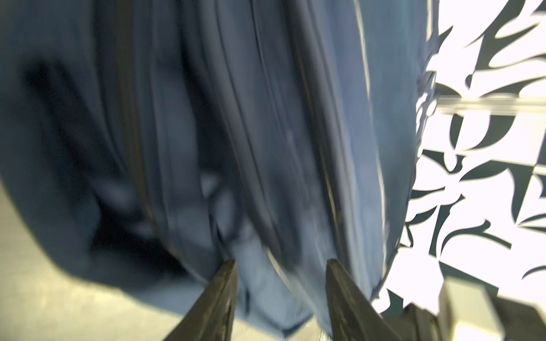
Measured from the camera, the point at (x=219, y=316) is 0.079 m away.
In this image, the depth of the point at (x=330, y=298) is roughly 0.072 m.
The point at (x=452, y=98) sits 0.633 m from the camera.
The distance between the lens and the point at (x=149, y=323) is 0.142 m.
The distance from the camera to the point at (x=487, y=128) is 0.590 m.
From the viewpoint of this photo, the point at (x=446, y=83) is 0.574 m away.
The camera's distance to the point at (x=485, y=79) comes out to 0.513 m.
